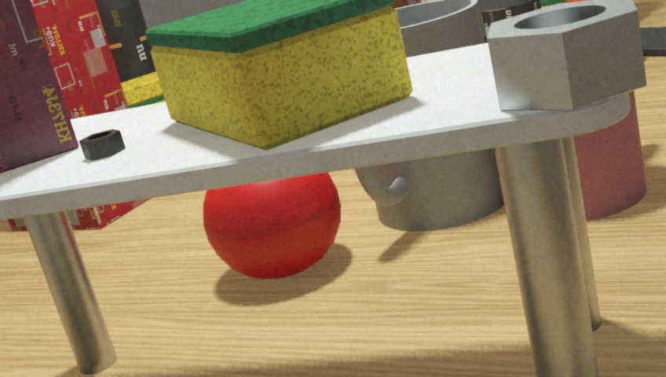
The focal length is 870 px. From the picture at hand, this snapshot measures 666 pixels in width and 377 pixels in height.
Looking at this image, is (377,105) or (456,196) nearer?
(377,105)

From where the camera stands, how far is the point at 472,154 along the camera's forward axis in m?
0.473

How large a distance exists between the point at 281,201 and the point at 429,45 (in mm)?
111

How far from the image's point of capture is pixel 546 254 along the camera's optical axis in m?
0.245

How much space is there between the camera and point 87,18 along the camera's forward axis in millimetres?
627

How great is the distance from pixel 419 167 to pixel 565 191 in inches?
9.13

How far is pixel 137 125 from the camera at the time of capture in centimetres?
34.1

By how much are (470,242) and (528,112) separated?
9.12 inches

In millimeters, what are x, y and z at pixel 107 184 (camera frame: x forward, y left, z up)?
(269, 70, 1)

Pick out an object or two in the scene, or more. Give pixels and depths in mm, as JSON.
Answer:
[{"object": "sponge", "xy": [280, 67], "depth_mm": 254}]

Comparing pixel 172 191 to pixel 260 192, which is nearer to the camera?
pixel 172 191

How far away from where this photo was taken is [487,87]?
268mm

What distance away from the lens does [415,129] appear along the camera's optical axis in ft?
0.793

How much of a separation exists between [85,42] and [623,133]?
1.248ft

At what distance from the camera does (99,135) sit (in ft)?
1.009

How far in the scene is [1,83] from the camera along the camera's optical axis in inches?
12.17

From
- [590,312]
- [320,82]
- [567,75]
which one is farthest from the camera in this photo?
[590,312]

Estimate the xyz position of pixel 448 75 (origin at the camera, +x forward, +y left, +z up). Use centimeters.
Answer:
(29.6, -3.9, 3.8)
